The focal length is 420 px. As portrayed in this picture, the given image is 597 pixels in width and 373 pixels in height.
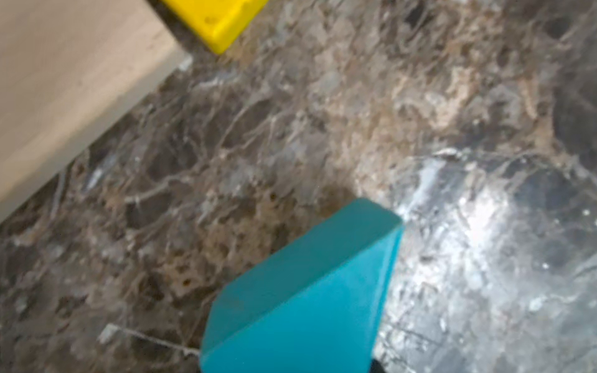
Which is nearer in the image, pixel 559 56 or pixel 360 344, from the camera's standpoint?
pixel 360 344

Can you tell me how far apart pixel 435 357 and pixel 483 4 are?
82mm

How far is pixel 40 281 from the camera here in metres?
0.095

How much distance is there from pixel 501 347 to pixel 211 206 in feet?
0.259

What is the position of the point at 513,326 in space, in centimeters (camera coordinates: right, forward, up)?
(5.4, 10.9, -3.2)

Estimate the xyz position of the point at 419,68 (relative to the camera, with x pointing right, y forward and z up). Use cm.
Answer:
(2.9, 9.9, 2.7)

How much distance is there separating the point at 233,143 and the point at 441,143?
5.0 centimetres

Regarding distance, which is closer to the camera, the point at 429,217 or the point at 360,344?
the point at 360,344

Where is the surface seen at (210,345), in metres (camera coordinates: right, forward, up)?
(-0.015, 0.074, -0.025)

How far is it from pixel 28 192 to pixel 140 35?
0.132ft

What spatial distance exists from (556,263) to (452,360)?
0.114 ft

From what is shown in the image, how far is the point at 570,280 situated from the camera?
0.109m

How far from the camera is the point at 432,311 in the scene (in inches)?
4.17

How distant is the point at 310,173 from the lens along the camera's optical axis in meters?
0.099

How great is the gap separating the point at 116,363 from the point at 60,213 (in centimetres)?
3.5

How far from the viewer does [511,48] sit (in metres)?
0.101

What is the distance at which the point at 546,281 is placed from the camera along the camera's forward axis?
108 mm

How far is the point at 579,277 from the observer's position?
0.358 feet

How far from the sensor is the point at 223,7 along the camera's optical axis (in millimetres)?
79

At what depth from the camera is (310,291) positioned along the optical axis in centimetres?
7.2

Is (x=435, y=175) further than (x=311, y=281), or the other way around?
(x=435, y=175)
